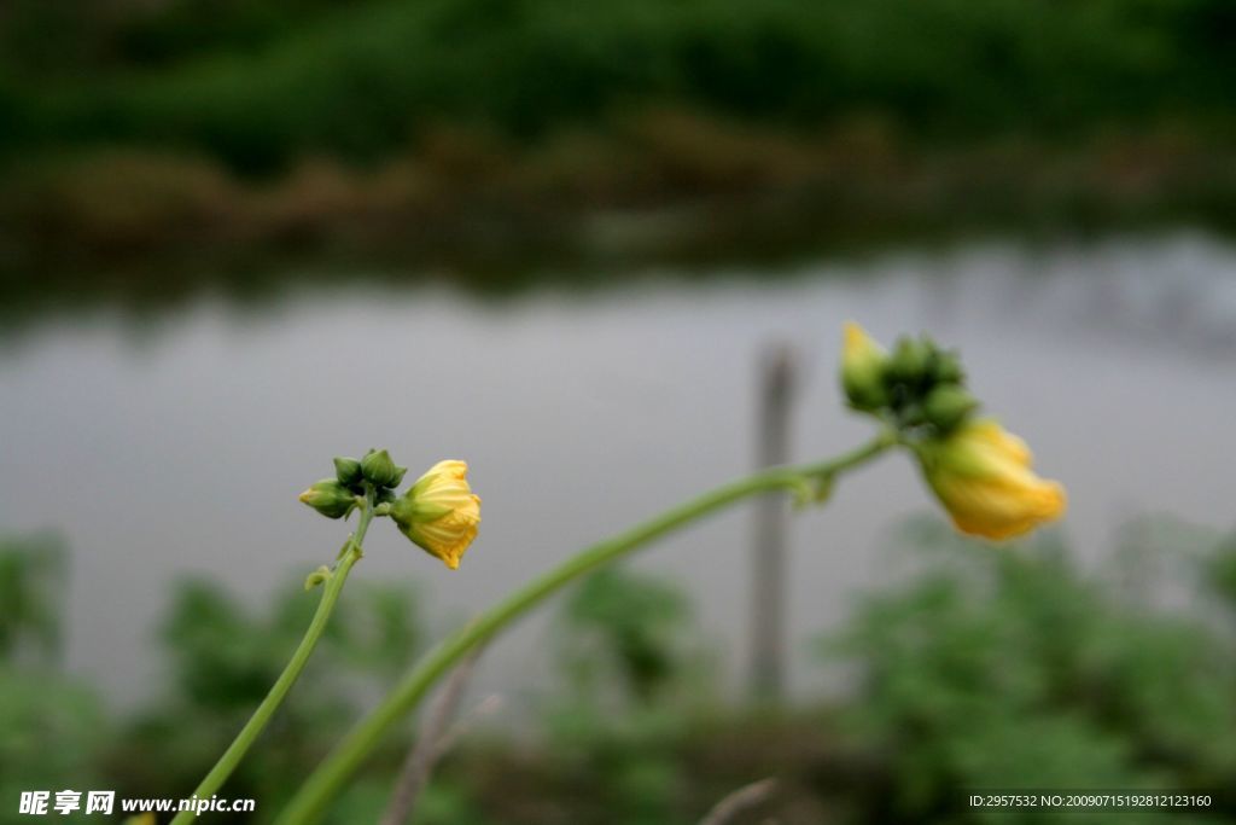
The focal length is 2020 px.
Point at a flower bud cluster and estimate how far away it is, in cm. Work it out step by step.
Pixel: (948, 434)
Endpoints: (846, 323), (1037, 526)
Apparent size = √((1037 - 846)² + (526 - 323)²) = 279 px
Real size ≈ 7.0 cm
Distance = focal length · real size / apparent size = 2020 · 7.0 / 279 = 50.7 cm
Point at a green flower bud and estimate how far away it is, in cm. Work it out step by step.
Pixel: (863, 369)
Endpoints: (853, 321), (870, 411)
Apparent size = √((870 - 853)² + (411 - 321)²) = 92 px
Real size ≈ 2.3 cm
Distance = focal length · real size / apparent size = 2020 · 2.3 / 92 = 50.5 cm
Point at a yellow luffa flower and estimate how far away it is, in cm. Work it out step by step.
Pixel: (989, 481)
Endpoints: (923, 445), (1053, 520)
Apparent size = √((1053 - 923)² + (520 - 445)²) = 150 px
Real size ≈ 3.7 cm
Distance = focal length · real size / apparent size = 2020 · 3.7 / 150 = 49.8 cm
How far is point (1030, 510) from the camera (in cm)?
50.3
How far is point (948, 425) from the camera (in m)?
0.508
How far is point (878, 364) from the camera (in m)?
0.524
